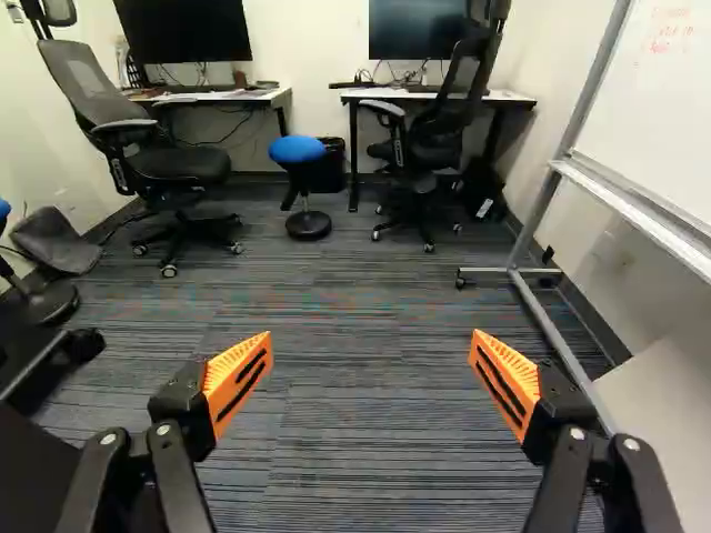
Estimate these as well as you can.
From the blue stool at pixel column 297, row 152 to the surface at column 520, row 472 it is 1.6 m.
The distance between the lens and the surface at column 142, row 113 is 1.3 m.
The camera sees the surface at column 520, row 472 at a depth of 0.8 m.
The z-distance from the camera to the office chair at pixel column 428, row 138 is 1.4 m.
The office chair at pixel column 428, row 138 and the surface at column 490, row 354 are 1.5 m apart.
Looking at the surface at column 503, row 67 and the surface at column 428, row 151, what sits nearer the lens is the surface at column 428, row 151.
